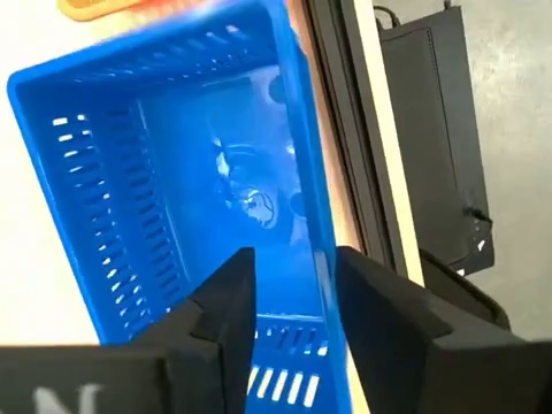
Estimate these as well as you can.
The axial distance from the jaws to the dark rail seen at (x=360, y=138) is 10.7 centimetres.
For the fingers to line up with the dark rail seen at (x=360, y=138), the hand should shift 4.5 centimetres to the right.
